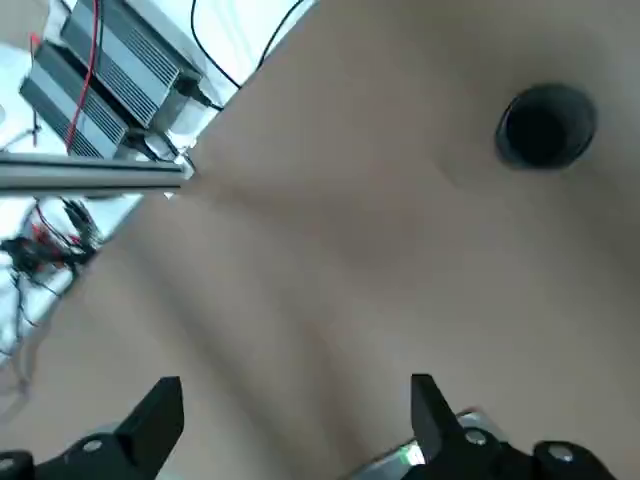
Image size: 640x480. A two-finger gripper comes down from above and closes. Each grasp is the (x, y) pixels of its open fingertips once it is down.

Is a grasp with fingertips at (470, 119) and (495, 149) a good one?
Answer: No

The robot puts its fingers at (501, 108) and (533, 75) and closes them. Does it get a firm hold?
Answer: No

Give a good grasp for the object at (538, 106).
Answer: [[511, 94], [517, 173]]

